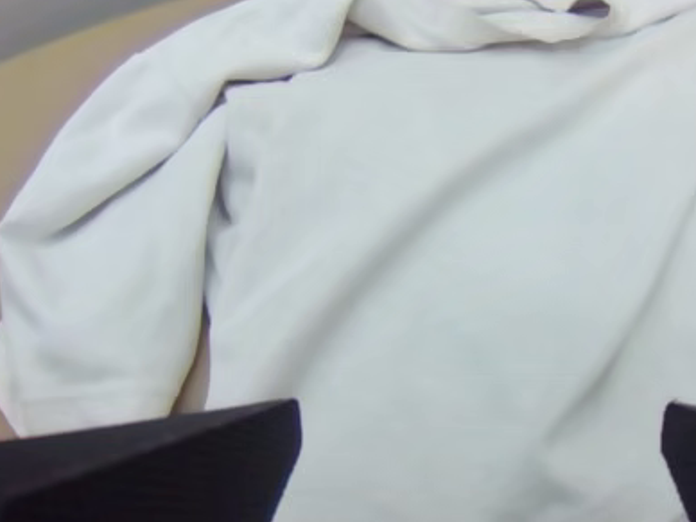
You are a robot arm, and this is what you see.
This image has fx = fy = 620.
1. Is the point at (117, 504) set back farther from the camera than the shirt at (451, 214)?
nope
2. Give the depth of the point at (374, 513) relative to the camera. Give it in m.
Around 0.230 metres.
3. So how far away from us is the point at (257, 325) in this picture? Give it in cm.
That's 26.8 centimetres.
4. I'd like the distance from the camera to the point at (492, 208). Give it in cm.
30.0 centimetres, roughly.
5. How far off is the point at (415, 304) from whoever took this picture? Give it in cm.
It's roughly 28.1 centimetres from the lens.
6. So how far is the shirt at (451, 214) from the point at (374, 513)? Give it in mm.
Roughly 146 millimetres.
